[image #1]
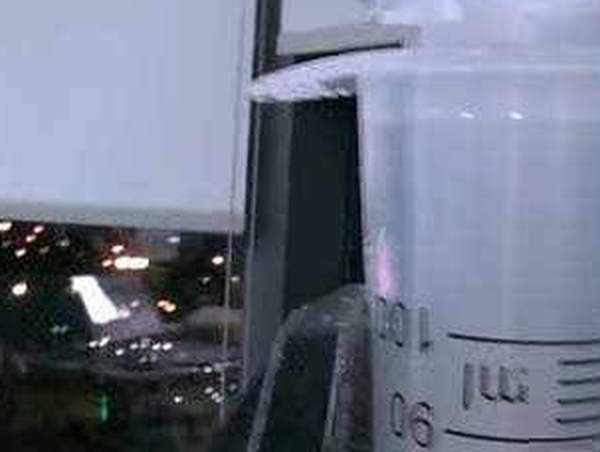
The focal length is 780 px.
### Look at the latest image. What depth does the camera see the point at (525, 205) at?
7.2 centimeters

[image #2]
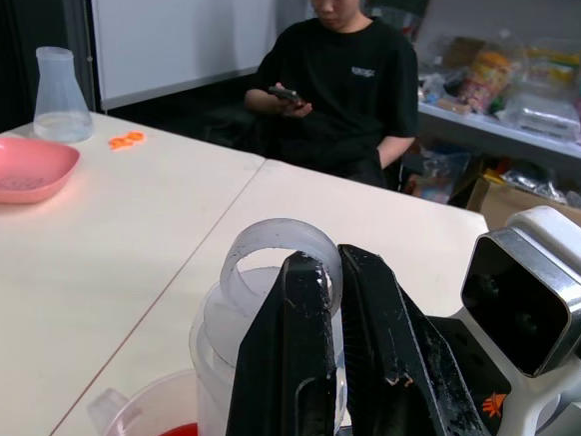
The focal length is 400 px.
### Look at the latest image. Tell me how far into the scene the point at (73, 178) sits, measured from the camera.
54.3 centimeters

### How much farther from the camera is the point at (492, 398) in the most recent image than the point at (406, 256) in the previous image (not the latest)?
6.7 centimeters

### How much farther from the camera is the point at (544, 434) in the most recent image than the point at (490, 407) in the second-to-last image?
11.3 centimeters

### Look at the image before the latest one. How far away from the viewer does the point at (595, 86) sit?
7.2 centimeters

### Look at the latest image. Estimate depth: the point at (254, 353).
6.7 centimeters

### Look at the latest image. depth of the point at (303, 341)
6.4 centimeters

